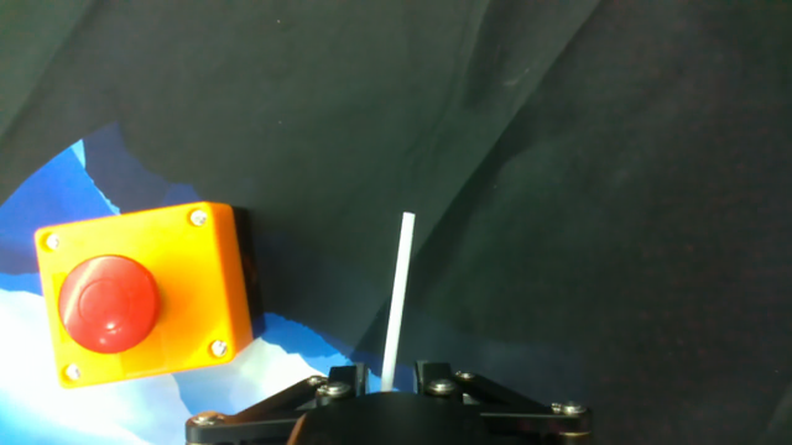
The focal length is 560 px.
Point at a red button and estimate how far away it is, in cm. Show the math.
Position in the image: (108, 291)
Edges: (60, 304), (159, 304)
Size in the image = 159 − 60 = 99 px
Actual size ≈ 3.8 cm
Depth = focal length × actual size / size in the image = 560 × 3.8 / 99 = 21.5 cm
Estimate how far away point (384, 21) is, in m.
0.307
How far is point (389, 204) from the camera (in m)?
0.307
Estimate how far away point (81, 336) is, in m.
0.220
